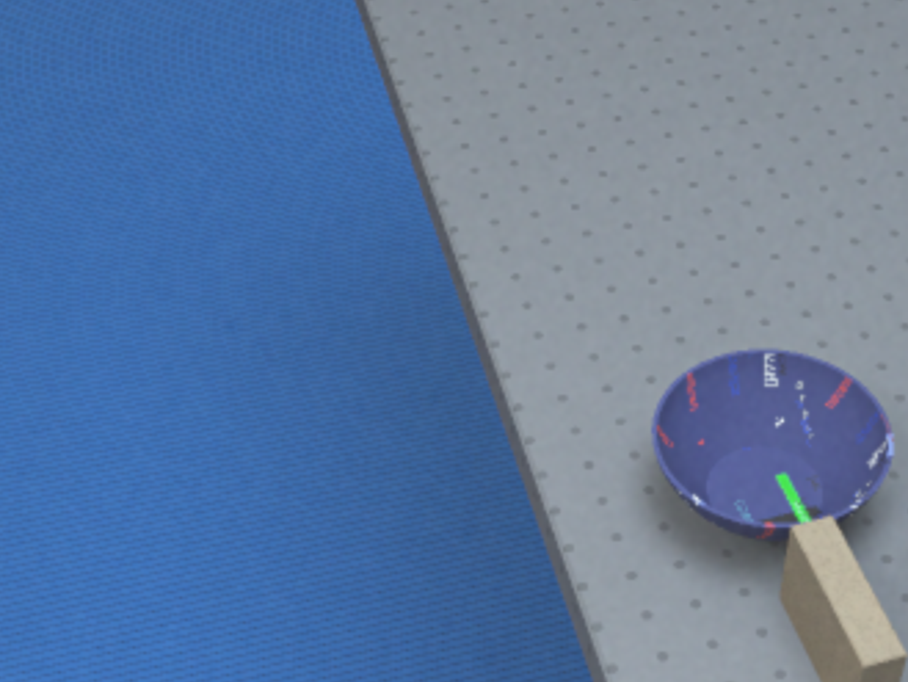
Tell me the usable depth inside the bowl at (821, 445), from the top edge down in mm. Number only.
34
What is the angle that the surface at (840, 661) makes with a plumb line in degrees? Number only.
0
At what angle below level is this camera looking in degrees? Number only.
44
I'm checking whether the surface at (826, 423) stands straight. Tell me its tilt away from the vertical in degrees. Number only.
36
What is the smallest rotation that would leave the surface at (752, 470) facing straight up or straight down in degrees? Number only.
0
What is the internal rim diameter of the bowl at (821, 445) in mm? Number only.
92
